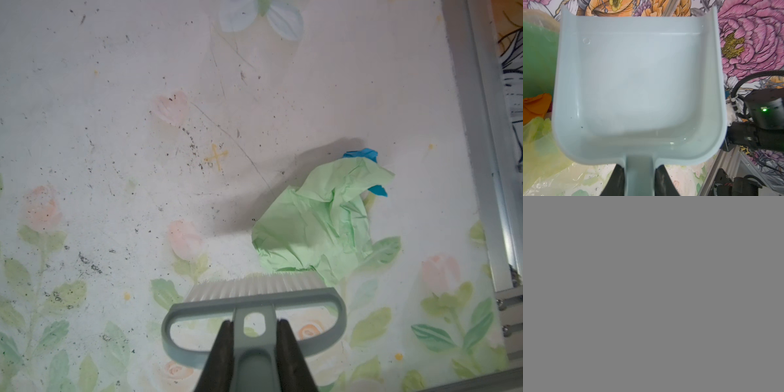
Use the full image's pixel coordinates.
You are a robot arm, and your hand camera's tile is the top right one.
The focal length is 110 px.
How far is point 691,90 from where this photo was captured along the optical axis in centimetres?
11.0

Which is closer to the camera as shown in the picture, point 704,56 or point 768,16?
point 704,56

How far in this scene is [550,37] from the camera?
20.0cm

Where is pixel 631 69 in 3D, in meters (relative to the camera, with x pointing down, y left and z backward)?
(-0.026, 0.022, -0.102)

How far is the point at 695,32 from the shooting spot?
0.105 m

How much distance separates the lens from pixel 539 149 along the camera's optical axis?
0.387ft

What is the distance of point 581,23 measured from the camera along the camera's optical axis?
94 mm

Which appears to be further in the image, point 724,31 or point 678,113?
point 724,31

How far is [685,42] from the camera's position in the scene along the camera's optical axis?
0.105 metres

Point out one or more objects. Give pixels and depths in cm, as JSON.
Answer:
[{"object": "orange paper scrap", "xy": [531, 108], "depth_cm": 26.0}, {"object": "pale blue dustpan", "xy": [639, 85], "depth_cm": 10.3}]

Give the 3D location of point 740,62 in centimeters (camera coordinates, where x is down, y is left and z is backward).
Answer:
(-15.5, -39.5, -55.8)

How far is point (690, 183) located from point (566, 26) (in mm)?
574

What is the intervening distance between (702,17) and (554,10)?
43.6 centimetres

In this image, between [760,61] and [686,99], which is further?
[760,61]

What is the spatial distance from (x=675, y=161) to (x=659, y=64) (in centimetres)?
7.6

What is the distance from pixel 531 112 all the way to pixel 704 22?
16.40 inches

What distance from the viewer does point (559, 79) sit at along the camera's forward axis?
0.256ft

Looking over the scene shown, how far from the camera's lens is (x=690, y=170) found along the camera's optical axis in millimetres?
487
